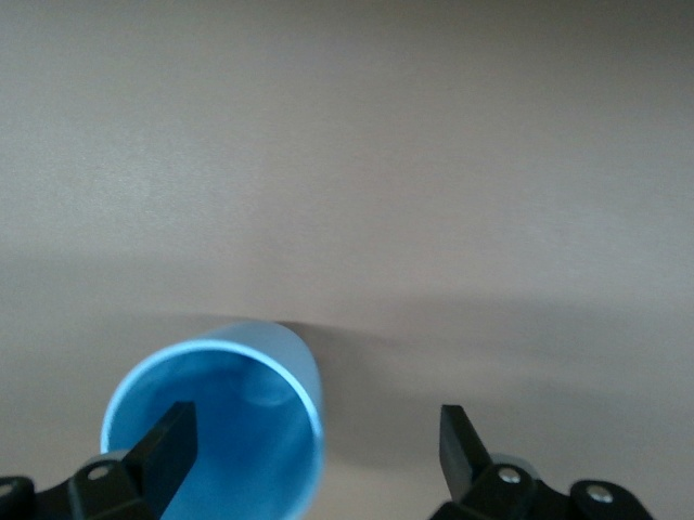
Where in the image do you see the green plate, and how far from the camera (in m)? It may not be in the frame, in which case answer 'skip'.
skip

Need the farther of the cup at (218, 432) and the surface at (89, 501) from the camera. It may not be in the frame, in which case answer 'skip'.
the cup at (218, 432)

